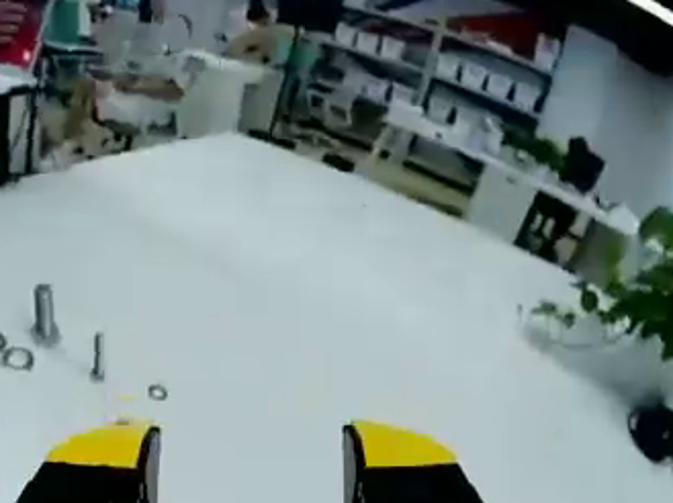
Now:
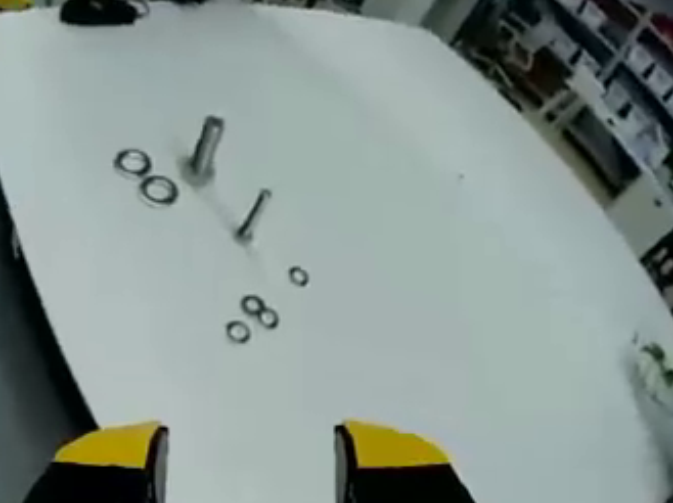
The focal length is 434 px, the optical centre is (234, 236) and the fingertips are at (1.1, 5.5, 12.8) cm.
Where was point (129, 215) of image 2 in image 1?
[0, 385]
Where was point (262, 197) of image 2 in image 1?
[98, 339]
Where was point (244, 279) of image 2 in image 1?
[110, 411]
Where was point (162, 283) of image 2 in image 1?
[43, 435]
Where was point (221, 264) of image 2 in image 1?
[87, 405]
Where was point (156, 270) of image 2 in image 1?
[34, 427]
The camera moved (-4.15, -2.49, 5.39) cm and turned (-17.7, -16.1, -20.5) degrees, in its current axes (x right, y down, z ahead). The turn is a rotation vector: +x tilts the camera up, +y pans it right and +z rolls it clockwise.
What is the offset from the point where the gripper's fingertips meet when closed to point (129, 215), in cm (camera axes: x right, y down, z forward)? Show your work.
Match in image 1: (0, 385)
Lens distortion: too large to triangulate
Estimated depth ≈ 36.2 cm
Right of the camera ≈ -8.9 cm
Down from the camera ≈ -1.7 cm
From the fingertips = (right, down, depth) - fingertips = (-8.9, -1.7, 36.2) - (1.1, 5.5, 12.8) = (-10.0, -7.2, 23.4) cm
Between the fingers? no
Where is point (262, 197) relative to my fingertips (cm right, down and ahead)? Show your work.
Match in image 1: (98, 339)
Lens distortion: too large to triangulate
Estimated depth ≈ 34.5 cm
Right of the camera = (x - centre x) × depth / focal length = (262 - 234) × 34.5 / 434 = 2.2 cm
Down from the camera = (y - centre y) × depth / focal length = (197 - 236) × 34.5 / 434 = -3.1 cm
From the fingertips = (right, down, depth) - fingertips = (2.2, -3.1, 34.5) - (1.1, 5.5, 12.8) = (1.1, -8.6, 21.7) cm
Between the fingers? no
